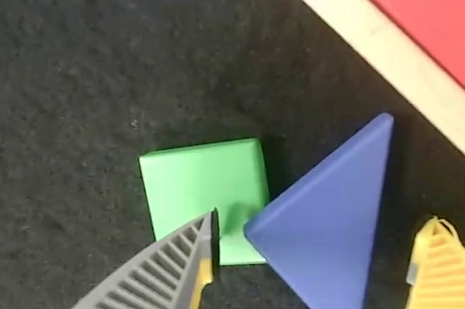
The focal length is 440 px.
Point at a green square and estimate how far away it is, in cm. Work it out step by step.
Pixel: (201, 192)
Endpoints: (150, 215), (267, 199)
Size in pixels = √((267 - 150)² + (215 - 199)²) = 118 px
True size ≈ 3.5 cm
Depth = focal length · true size / size in pixels = 440 · 3.5 / 118 = 13.1 cm
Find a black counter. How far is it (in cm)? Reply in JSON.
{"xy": [58, 79], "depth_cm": 14.0}
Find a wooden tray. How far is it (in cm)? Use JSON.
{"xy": [393, 50], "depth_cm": 10.3}
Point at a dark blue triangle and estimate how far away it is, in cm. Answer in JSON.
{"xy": [330, 218], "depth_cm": 10.9}
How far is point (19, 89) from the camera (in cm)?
14.5
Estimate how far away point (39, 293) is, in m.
0.162
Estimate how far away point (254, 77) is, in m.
0.119
